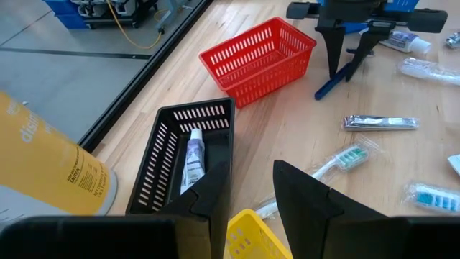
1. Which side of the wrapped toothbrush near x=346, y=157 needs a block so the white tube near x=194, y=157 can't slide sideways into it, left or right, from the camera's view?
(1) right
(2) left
(2) left
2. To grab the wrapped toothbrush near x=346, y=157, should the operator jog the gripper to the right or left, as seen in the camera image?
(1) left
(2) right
(2) right
